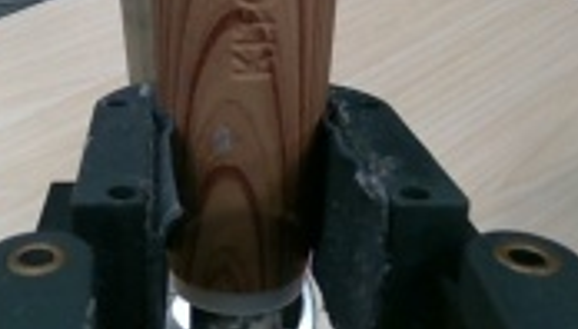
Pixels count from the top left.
> So how much further back is the spot at pixel (420, 101) than the spot at pixel (264, 68), then? Round it.
41 cm
> How far apart, point to point, are the spot at pixel (440, 61) and the spot at pixel (264, 68)? Round it.
46 cm
> At what distance from the camera does the spot at pixel (24, 131) appear? Round it.
45 cm
> Depth of the spot at pixel (254, 14) from the viewer? Round it.
9 cm
> Would the spot at pixel (440, 61) be more than 30 cm from the camera in this shot? (Y/N)
Y
